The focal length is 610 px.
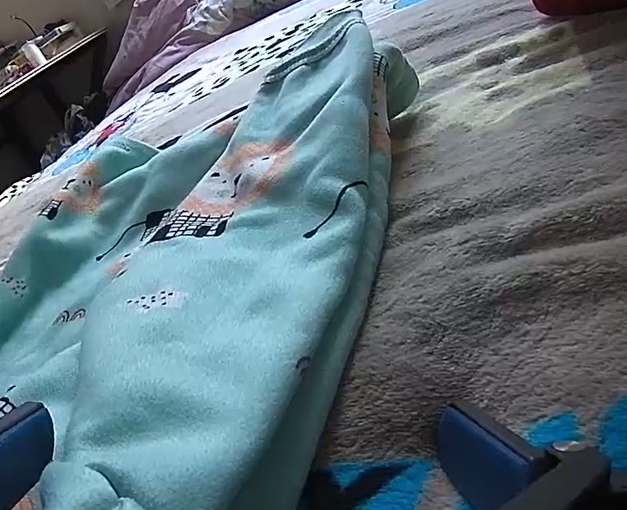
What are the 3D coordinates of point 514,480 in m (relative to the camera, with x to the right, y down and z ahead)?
(0.034, 0.036, 0.092)

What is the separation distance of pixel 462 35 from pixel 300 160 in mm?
221

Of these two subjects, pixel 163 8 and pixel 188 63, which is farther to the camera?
pixel 163 8

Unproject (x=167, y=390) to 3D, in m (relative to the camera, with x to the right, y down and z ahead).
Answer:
(-0.037, 0.035, 0.150)

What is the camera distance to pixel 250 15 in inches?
52.50

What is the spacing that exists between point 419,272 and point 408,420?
0.062 metres

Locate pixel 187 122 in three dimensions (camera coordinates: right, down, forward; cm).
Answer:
(-13.3, -14.1, 63.0)

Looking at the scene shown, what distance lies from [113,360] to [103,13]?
2.002 meters

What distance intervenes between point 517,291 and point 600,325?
1.17 inches

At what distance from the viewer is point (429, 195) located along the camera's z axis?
0.232 metres

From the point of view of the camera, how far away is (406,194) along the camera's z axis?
244 mm

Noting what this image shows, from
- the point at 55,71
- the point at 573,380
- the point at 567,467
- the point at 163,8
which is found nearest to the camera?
the point at 567,467

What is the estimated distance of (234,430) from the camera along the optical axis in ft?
0.443

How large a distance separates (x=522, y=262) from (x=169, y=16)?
153.4 cm

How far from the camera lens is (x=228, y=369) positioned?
15.7cm

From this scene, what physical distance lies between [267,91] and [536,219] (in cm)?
17.7

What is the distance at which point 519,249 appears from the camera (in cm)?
17.7

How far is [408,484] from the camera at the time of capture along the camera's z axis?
125 millimetres

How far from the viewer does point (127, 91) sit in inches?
61.69

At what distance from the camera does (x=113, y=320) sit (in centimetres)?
18.9

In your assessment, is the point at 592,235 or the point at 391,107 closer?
the point at 592,235

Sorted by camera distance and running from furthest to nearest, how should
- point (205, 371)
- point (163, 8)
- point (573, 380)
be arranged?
point (163, 8), point (205, 371), point (573, 380)

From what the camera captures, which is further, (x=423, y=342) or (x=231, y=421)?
(x=423, y=342)
